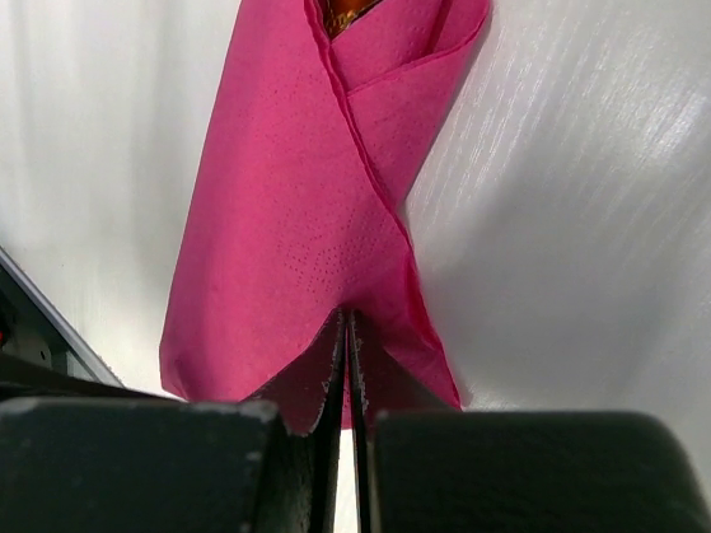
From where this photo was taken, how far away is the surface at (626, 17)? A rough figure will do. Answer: 9 cm.
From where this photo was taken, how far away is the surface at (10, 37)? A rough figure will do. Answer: 25 cm.
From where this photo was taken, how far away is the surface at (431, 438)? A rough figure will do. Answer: 3 cm.
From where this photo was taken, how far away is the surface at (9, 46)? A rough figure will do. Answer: 25 cm.
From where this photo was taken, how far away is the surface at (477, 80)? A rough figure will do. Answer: 11 cm.
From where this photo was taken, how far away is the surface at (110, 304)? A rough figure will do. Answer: 26 cm.
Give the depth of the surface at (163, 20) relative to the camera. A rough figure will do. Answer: 17 cm.
